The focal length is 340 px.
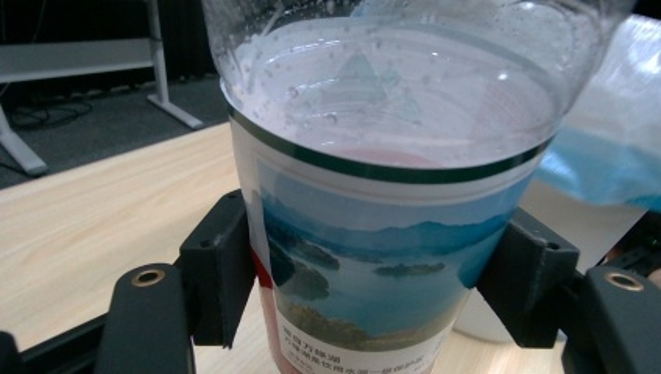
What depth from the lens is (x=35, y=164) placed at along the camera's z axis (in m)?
1.35

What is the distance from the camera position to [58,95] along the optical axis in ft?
6.17

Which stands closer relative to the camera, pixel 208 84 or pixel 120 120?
pixel 120 120

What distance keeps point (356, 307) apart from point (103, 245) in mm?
316

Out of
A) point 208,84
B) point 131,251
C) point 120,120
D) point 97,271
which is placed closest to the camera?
point 97,271

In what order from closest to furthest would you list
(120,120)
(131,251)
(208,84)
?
(131,251) → (120,120) → (208,84)

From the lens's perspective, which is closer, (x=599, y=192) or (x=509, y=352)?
(x=599, y=192)

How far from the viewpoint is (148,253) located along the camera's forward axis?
0.30 meters

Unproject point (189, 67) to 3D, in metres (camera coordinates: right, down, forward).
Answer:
(-1.002, -0.848, 2.389)

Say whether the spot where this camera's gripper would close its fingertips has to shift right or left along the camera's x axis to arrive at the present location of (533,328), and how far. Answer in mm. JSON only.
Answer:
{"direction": "right", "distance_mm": 35}

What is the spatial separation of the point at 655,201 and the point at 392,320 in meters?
0.18

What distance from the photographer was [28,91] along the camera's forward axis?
1748 mm

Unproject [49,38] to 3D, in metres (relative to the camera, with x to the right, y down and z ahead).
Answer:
(-1.353, -0.717, 1.614)

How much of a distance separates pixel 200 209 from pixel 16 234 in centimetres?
15.2

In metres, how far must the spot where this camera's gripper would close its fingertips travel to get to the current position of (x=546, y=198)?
0.15

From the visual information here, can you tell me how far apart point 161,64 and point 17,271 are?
6.424 feet

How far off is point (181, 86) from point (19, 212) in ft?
7.46

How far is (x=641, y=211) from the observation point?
20.3 centimetres

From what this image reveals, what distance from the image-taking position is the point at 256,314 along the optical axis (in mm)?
270

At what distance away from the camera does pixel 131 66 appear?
1.84 meters

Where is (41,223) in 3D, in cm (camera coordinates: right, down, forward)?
(-26.7, 3.3, 30.9)

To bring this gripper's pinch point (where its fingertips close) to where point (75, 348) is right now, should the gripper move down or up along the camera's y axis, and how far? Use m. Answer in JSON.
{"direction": "down", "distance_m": 0.022}

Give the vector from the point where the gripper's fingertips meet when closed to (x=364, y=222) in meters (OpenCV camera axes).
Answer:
(-0.004, -0.002, -0.061)

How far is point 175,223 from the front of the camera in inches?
13.27

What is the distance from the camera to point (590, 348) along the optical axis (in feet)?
0.20

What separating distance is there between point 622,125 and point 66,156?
187.8 centimetres

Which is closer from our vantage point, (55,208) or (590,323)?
(590,323)
